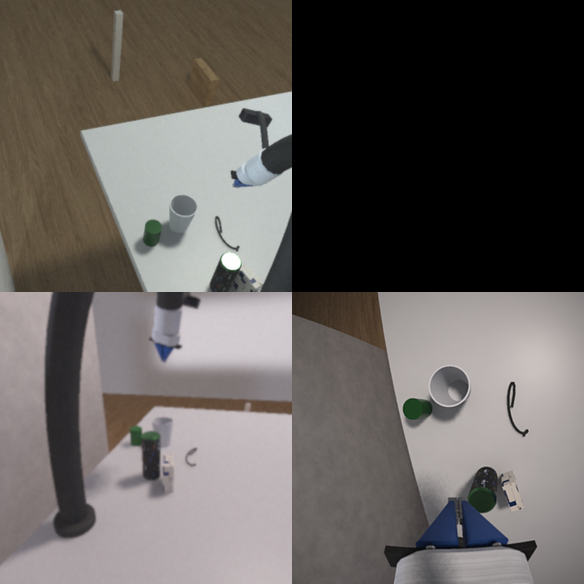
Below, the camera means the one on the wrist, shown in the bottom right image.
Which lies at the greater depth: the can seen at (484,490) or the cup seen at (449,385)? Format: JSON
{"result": "cup"}
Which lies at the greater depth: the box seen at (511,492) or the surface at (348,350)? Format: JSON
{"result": "surface at (348,350)"}
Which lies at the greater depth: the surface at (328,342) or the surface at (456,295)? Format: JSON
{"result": "surface at (328,342)"}
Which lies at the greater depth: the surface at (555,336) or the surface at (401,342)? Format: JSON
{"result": "surface at (401,342)"}
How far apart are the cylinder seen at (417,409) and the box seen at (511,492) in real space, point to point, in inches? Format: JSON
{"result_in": 10.3}
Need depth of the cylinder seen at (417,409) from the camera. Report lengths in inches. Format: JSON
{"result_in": 15.9}
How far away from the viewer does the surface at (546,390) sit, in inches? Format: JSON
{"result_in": 14.7}
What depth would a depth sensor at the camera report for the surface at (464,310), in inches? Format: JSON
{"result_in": 15.7}
